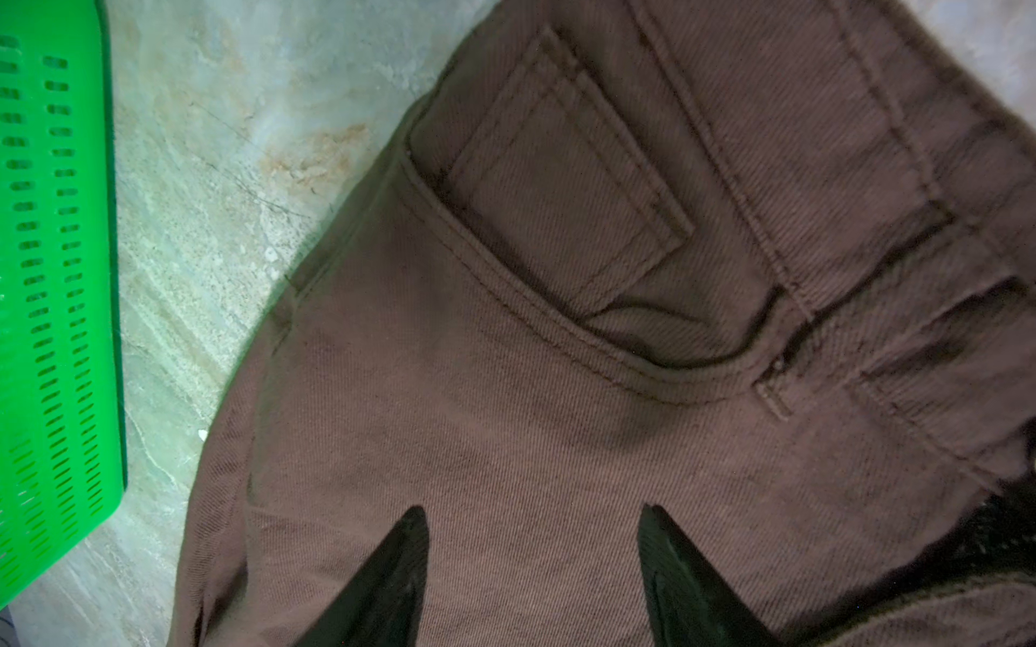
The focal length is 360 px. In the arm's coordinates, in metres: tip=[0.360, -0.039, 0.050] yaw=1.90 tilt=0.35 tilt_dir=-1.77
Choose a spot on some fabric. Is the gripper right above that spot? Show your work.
Fabric: pixel (505, 392)
Spot straight below the gripper: (559, 441)
Gap right in the picture ≈ -0.020 m
Gap up in the picture ≈ 0.015 m
Picture right, in the arm's axes = (cos(yaw), sin(yaw)) = (cos(1.90), sin(1.90)) = (-0.323, 0.946)
Picture up, in the arm's axes = (-sin(yaw), cos(yaw)) = (-0.946, -0.323)
Move = gap right × picture right + gap up × picture up = -0.020 × (-0.323, 0.946) + 0.015 × (-0.946, -0.323) = (-0.008, -0.024) m
Target = tip + move = (0.360, -0.039) + (-0.008, -0.024) = (0.352, -0.063) m
Length of the move = √((-0.008)² + (-0.024)²) = 0.025 m
Lined up (within 0.02 m)? 0.025 ≥ 0.02, so no
